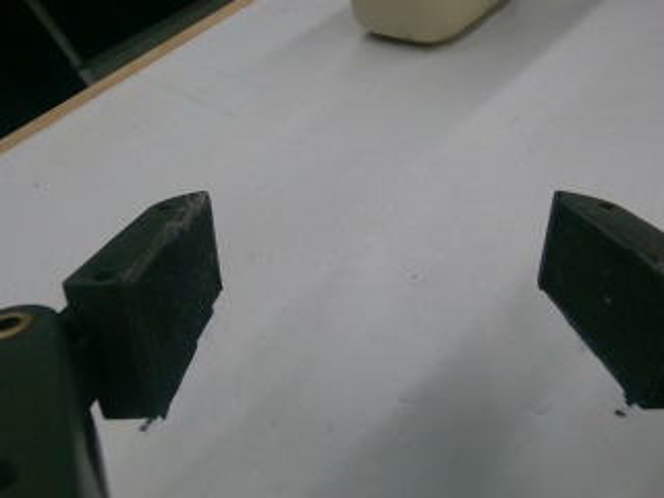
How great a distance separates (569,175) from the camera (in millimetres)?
163

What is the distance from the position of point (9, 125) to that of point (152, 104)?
1401mm

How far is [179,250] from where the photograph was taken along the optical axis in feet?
0.29

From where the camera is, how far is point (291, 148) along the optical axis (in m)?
0.23

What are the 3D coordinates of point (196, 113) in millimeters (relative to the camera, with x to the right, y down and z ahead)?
(-86, -86, 290)

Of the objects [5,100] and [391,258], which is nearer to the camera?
[391,258]

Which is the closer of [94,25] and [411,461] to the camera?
[411,461]

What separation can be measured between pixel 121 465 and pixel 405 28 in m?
0.25

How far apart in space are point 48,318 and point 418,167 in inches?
5.96

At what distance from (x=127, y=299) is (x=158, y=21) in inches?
68.78

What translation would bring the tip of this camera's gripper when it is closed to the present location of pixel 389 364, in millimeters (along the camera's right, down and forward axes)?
(7, 39, 28)

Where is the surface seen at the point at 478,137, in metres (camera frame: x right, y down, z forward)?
(0.064, -0.048, 0.193)

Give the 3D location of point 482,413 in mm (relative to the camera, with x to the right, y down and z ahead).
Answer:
(40, 44, 118)

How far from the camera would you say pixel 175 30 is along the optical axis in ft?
5.19

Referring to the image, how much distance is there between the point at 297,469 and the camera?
0.404ft

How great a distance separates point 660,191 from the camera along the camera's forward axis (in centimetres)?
14.6

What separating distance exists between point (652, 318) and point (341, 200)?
0.14 meters

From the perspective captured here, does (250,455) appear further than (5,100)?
No

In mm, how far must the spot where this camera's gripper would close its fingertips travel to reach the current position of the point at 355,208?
80

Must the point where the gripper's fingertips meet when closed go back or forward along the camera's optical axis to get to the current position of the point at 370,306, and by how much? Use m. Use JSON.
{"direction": "forward", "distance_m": 0.044}

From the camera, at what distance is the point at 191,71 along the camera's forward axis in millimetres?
342

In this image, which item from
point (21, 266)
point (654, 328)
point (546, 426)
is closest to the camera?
point (654, 328)

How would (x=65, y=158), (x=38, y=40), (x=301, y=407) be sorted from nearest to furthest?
(x=301, y=407) → (x=65, y=158) → (x=38, y=40)

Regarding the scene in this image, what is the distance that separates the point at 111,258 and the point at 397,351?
0.287 feet

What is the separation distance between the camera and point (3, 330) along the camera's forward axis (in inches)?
2.87

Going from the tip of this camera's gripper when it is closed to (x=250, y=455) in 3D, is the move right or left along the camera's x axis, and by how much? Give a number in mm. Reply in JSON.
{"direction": "left", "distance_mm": 34}

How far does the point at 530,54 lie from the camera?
22.5 cm
